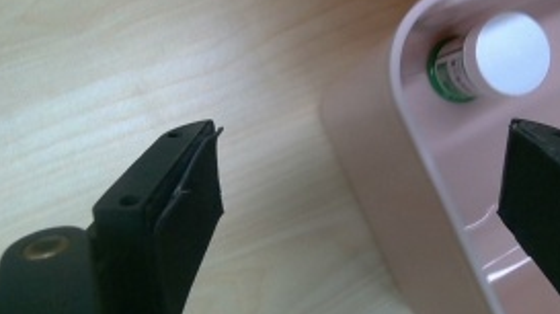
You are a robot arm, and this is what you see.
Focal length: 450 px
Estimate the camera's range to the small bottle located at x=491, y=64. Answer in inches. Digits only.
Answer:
8.2
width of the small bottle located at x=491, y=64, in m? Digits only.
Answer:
0.034
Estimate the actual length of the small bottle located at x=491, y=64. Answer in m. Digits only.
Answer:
0.064
